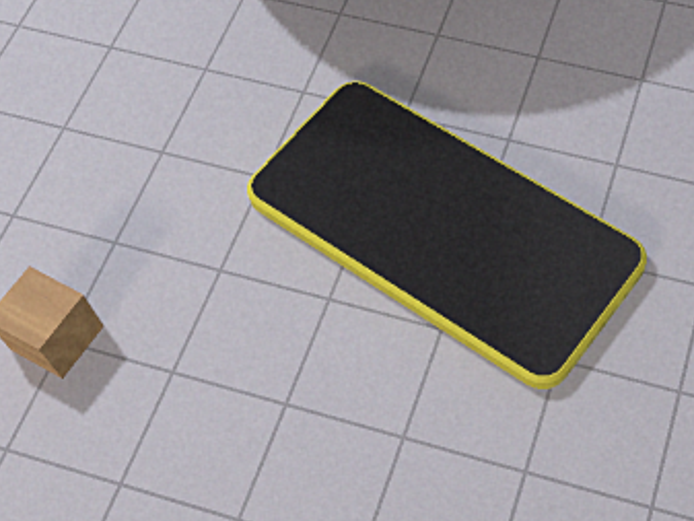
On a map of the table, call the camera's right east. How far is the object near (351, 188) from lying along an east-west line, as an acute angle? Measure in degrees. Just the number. 39
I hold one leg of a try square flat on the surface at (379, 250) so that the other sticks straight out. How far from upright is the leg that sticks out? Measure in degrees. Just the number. 0
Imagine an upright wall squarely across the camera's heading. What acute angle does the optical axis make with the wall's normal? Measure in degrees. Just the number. 59
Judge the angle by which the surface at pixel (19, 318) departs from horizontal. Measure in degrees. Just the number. 0
